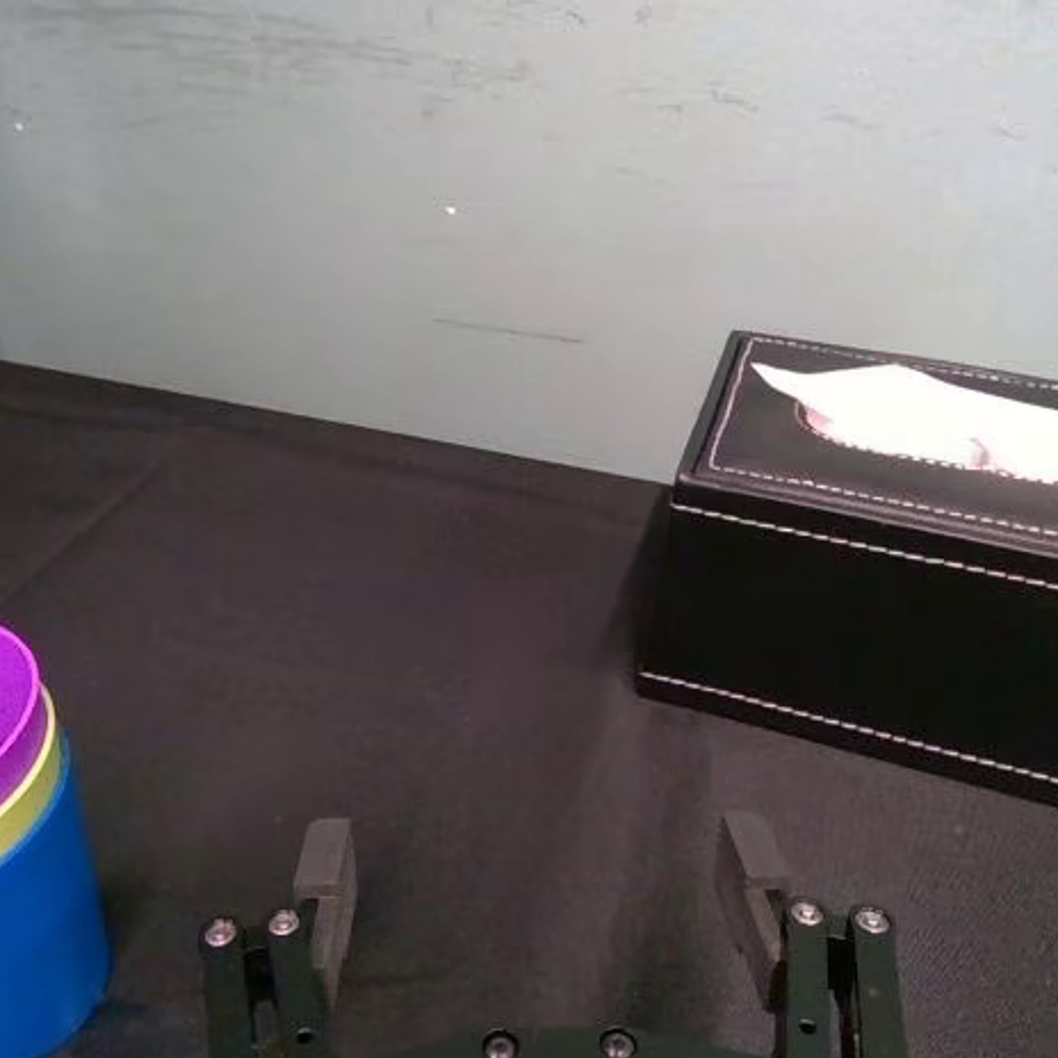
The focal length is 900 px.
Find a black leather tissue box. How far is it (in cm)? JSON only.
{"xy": [983, 628], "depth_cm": 26.8}
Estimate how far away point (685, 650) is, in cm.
31.5
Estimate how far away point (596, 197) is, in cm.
63.5
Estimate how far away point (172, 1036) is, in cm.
23.2
